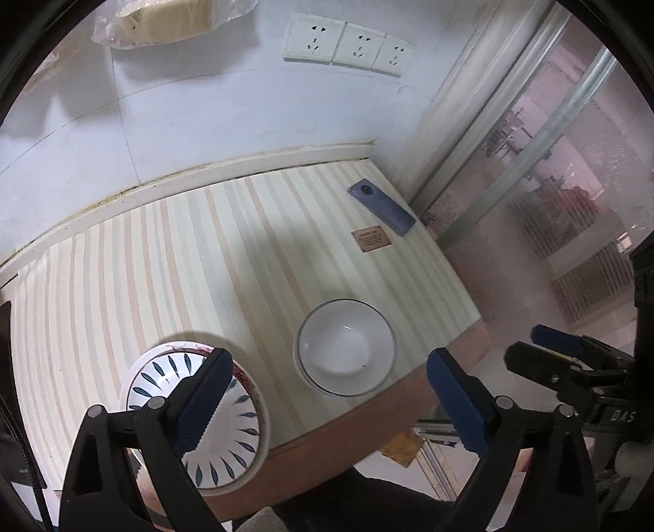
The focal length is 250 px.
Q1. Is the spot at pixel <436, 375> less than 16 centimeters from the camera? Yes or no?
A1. Yes.

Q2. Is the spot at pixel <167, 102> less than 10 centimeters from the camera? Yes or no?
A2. No.

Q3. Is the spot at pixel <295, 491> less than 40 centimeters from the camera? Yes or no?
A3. Yes.

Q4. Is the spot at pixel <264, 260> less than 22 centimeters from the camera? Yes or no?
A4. No.

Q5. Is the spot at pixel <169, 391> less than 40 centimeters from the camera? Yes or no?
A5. Yes.

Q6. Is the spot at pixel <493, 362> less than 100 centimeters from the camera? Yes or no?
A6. Yes.

